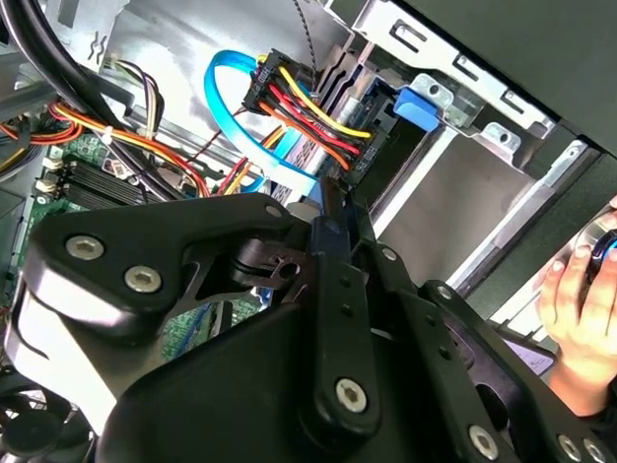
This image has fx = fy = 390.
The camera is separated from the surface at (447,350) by 9 centimeters.
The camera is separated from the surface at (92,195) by 30 centimeters.
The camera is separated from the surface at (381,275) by 11 centimeters.
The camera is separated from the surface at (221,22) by 27 centimeters.
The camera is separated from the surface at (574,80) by 13 centimeters.
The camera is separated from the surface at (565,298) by 37 centimeters.
